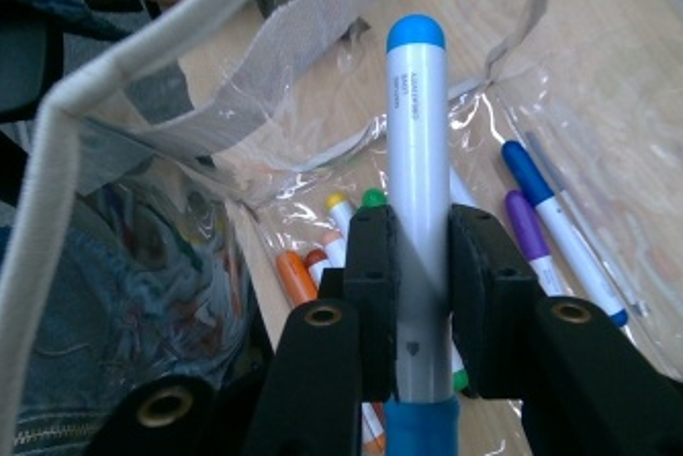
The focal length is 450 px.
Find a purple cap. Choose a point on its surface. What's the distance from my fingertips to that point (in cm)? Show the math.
Where the fingertips would meet: at (416, 236), depth ≈ 11.2 cm
Purple cap: at (522, 215), depth ≈ 28.4 cm
Forward = object depth - fingertip depth = 28.4 - 11.2 = 17.2 cm
Right of the fingertips ≈ 8.1 cm
Down from the fingertips ≈ -0.3 cm
Straight-line distance = √(forward² + right² + down²) = √(17.2² + 8.1² + (-0.3)²) = 19.0 cm
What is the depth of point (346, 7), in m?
0.179
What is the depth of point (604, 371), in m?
0.058
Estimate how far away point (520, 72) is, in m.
0.322
